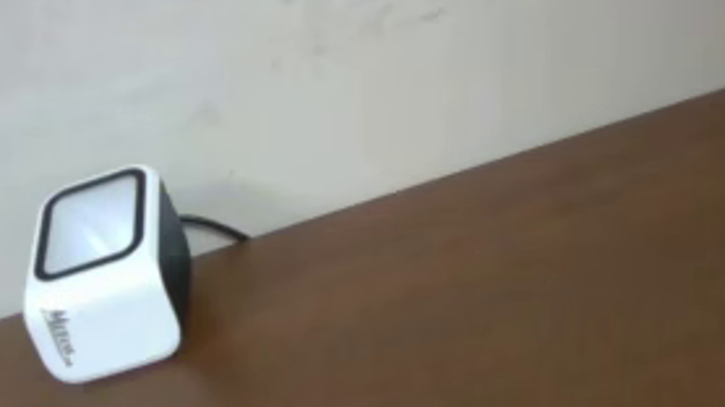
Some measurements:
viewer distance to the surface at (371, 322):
0.480 meters
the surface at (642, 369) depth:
0.375 meters
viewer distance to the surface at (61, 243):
0.533 meters
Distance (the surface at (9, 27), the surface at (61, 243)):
0.155 meters
